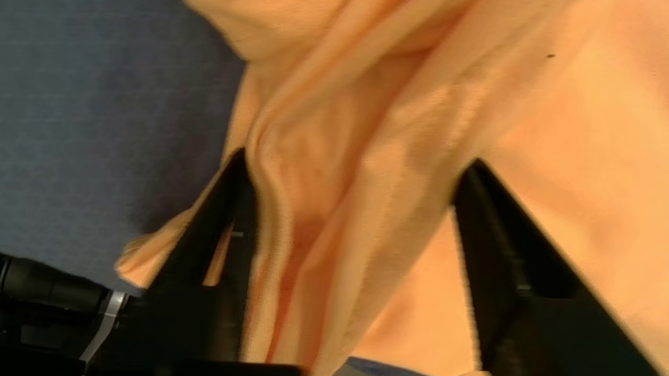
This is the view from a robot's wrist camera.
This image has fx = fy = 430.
A straight line from the point at (402, 268) to the garment at pixel (559, 98) would be 70 mm long.
Of the garment at pixel (559, 98) and the point at (25, 338), the camera is closer to the garment at pixel (559, 98).
The real-world distance between the point at (299, 231) and the point at (446, 332) is approximately 75 mm.
Taking depth into account, the point at (141, 78) and the point at (89, 222) are 51 mm apart.
